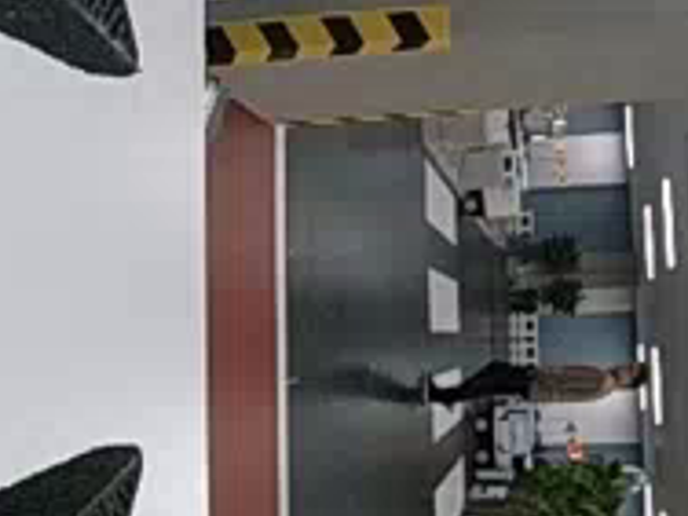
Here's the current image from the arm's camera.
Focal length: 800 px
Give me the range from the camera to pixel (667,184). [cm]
Around 833.6 cm
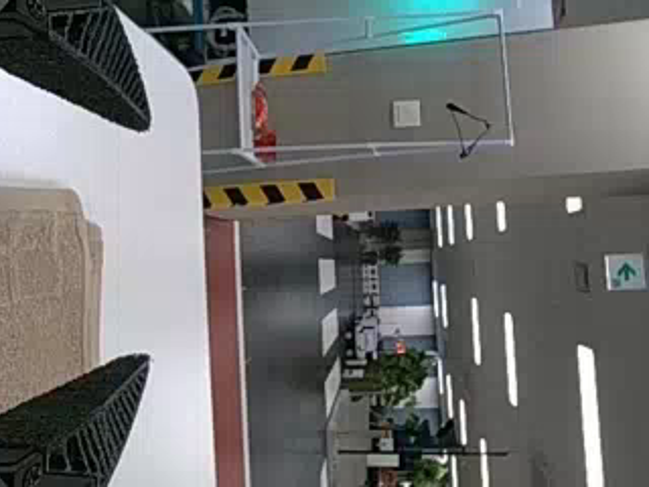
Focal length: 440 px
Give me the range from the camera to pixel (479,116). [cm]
Around 203.7 cm
